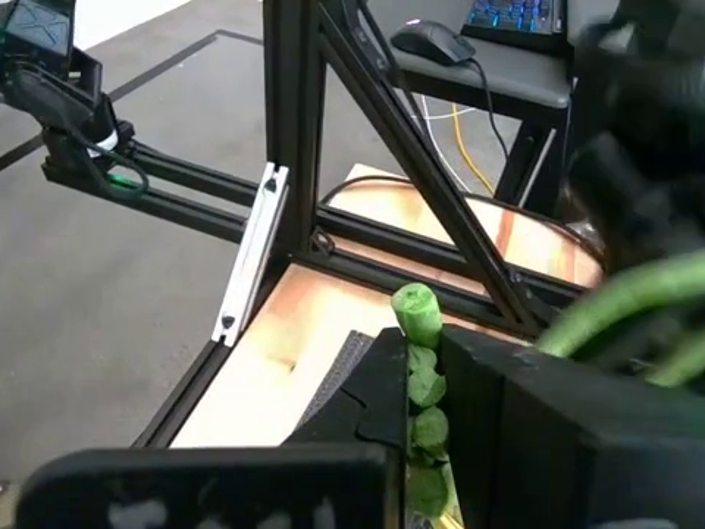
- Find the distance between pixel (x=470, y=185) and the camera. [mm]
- approx. 2004 mm
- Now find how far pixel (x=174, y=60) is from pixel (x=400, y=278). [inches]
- approx. 101.9 in
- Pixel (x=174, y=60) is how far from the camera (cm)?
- approx. 256.5 cm
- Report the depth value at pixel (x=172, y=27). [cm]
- approx. 289.1 cm
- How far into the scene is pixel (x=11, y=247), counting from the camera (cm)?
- approx. 154.3 cm
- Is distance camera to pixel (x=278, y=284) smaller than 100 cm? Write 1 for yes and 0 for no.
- 1
